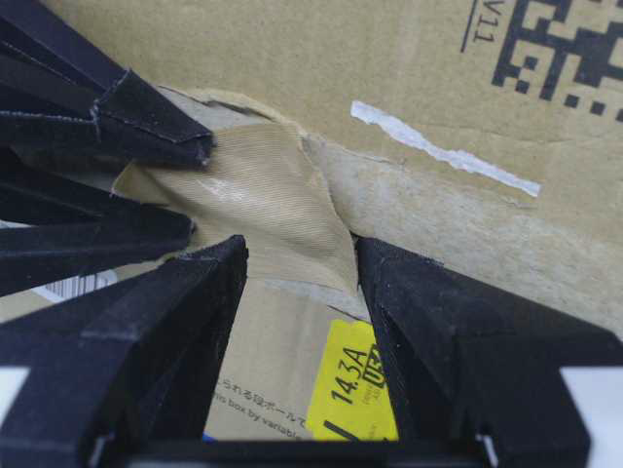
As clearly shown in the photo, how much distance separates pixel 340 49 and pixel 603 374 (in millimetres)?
99

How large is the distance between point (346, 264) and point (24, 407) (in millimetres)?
109

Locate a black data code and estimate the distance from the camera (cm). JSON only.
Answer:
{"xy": [561, 50], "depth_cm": 12.6}

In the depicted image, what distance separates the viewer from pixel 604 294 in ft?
0.459

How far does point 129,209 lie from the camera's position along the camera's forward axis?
181 mm

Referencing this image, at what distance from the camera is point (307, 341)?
18.9 centimetres

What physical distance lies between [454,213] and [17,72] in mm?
108

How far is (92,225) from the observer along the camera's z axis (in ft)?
0.563

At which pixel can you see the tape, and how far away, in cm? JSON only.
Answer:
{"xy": [268, 209], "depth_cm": 16.6}

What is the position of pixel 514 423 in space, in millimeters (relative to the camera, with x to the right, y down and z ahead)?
(22, 20, 64)

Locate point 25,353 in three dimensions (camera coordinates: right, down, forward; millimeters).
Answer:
(-31, 14, 71)

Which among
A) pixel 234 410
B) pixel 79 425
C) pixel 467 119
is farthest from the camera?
pixel 234 410

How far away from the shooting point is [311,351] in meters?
0.190

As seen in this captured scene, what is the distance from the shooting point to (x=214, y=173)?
172 millimetres

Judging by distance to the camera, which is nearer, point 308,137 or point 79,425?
point 79,425

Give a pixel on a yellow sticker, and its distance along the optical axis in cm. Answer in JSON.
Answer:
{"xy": [356, 386], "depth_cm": 18.8}

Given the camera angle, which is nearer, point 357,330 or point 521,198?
point 521,198

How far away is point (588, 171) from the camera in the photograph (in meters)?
0.132

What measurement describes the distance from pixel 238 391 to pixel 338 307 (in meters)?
0.056

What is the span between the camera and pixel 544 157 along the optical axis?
5.33 inches
